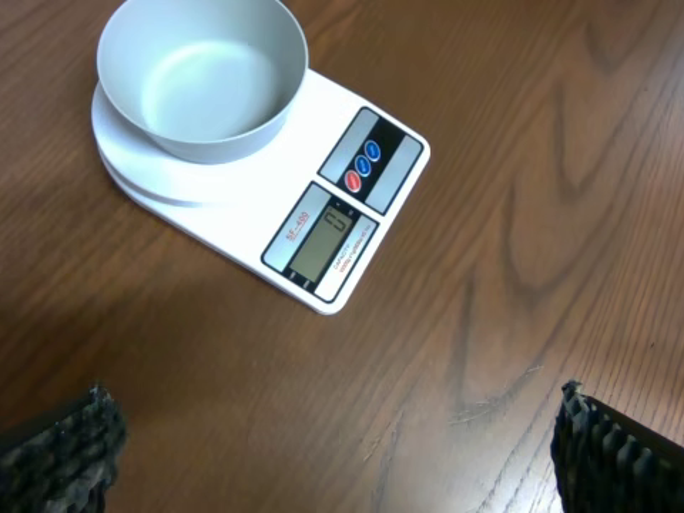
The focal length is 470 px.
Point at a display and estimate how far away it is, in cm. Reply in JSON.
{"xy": [328, 234], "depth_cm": 31.3}
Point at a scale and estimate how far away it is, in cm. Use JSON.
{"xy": [292, 207], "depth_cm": 31.2}
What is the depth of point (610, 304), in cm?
34.0
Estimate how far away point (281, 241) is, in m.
0.305
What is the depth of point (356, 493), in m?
0.282
